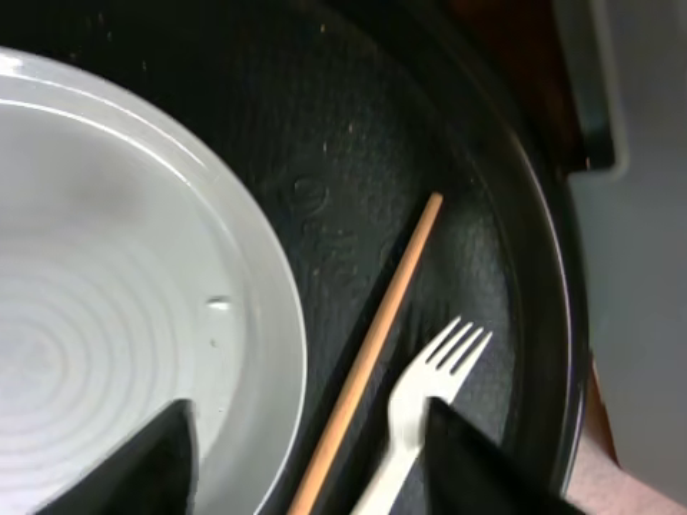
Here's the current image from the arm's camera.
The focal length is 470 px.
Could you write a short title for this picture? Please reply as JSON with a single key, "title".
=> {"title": "Tableware on a Black Tray"}
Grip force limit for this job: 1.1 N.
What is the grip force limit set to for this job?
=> It's set to 1.1 N.
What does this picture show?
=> A pale grey plate, a wooden stick like a chopstick and a white fork rest on a black tray, with the dark, blurry tips of a gripper at the bottom edge.
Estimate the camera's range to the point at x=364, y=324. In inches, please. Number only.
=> 7.0
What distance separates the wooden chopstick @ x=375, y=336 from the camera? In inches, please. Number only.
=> 6.9
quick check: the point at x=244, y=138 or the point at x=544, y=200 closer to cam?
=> point at x=244, y=138
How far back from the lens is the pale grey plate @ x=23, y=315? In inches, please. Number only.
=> 5.4
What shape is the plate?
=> The plate is round.
